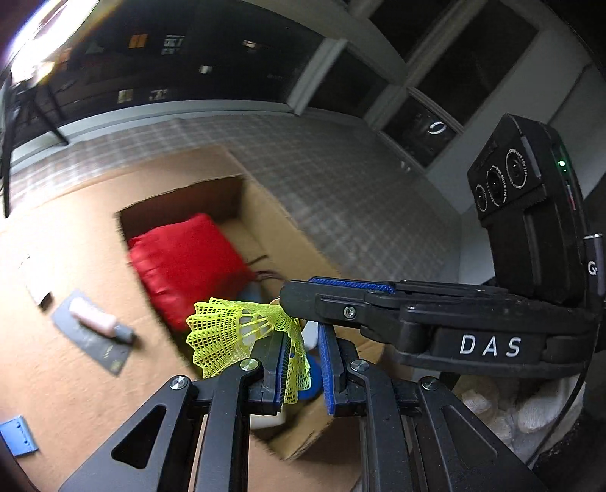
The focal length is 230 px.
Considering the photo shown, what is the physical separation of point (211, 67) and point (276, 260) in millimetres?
515

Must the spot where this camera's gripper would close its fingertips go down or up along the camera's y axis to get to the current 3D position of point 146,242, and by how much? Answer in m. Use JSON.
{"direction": "up", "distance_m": 0.047}

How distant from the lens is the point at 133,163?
279 mm

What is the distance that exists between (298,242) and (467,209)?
128.4 centimetres

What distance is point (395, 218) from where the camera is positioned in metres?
0.576

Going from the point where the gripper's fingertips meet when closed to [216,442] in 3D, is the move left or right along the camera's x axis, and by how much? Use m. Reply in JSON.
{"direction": "left", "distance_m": 0.022}

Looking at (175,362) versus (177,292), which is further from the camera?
(175,362)

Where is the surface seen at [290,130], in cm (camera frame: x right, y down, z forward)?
(-4.1, -36.7, 60.2)

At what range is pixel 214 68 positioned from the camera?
0.401 metres

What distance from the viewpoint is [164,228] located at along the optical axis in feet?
0.601

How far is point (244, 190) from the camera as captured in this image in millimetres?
281

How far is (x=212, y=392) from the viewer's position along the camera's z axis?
2.64 inches

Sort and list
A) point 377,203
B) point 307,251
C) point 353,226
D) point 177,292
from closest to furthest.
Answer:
point 177,292 → point 307,251 → point 353,226 → point 377,203

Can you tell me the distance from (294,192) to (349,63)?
720mm

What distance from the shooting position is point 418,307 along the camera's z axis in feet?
0.207

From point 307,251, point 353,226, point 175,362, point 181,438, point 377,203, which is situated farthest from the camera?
point 377,203

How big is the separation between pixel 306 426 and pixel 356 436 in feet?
0.324

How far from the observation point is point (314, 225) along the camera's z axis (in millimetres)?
389

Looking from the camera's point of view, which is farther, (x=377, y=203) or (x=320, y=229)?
(x=377, y=203)

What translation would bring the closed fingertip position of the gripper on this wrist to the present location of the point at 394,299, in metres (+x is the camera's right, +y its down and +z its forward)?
(0.030, -0.021, -0.057)

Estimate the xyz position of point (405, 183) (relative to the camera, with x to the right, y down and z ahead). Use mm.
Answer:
(402, -297, 835)

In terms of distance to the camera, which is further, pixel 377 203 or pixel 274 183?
pixel 377 203

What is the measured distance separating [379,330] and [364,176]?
0.642 metres

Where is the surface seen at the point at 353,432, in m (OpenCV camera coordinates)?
(0.057, 0.201, 0.211)

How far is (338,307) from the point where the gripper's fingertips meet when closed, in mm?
41

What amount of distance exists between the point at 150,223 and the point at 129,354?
0.442ft

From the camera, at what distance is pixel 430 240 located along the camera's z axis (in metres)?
0.620
